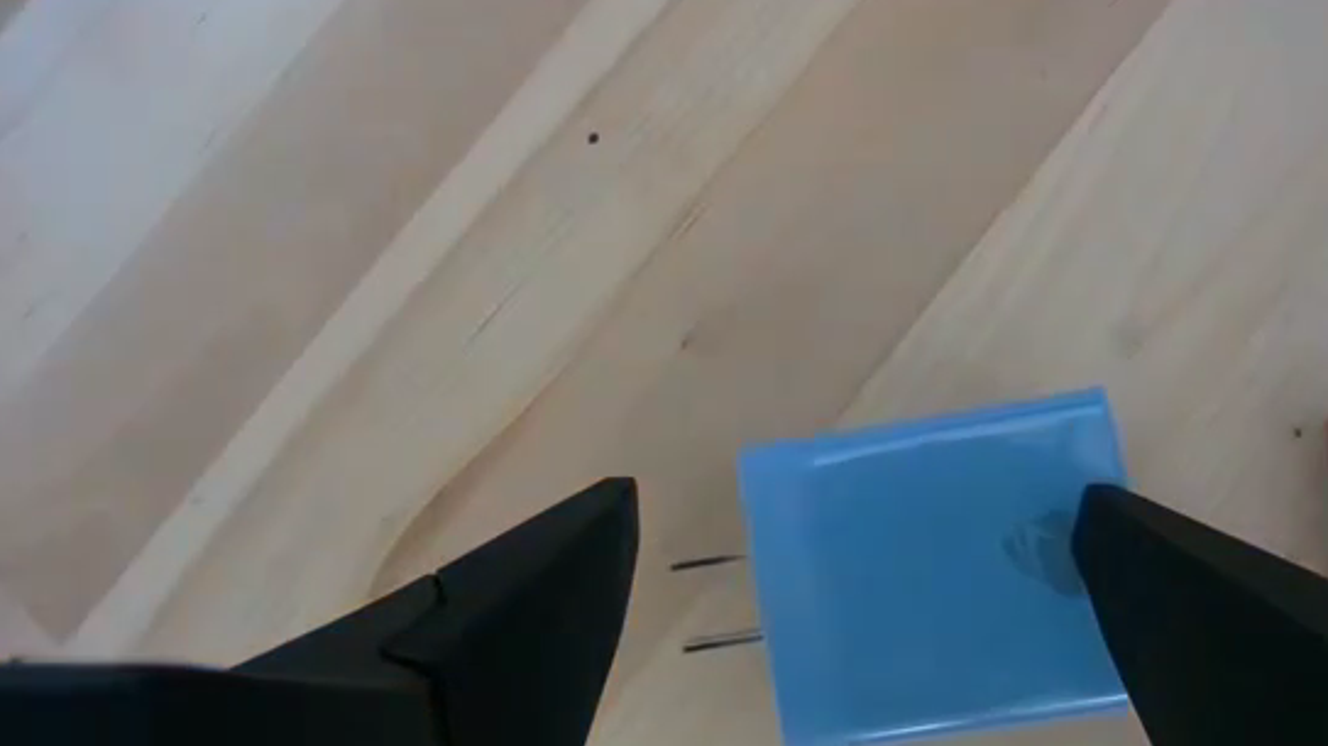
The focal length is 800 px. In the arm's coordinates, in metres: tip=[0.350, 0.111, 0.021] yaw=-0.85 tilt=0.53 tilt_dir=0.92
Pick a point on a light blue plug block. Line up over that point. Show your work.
Light blue plug block: at (930, 627)
Where the gripper would land: (861, 515)
Gap right in the image ~ 0.010 m
Gap up in the image ~ -0.016 m
Image right, in the arm's axes = (cos(yaw), sin(yaw)) = (cos(-0.85), sin(-0.85)) = (0.660, -0.751)
Image up, in the arm's axes = (-sin(yaw), cos(yaw)) = (0.751, 0.660)
Move = gap right * image right + gap up * image up = 0.010 * (0.660, -0.751) + (-0.016) * (0.751, 0.660) = (-0.005, -0.018) m
Target = tip + move = (0.350, 0.111) + (-0.005, -0.018) = (0.345, 0.093) m
Length of the move = sqrt((-0.005)**2 + (-0.018)**2) = 0.019 m
Lined up before moving (within 0.02 m)? 0.019 < 0.02, so yes
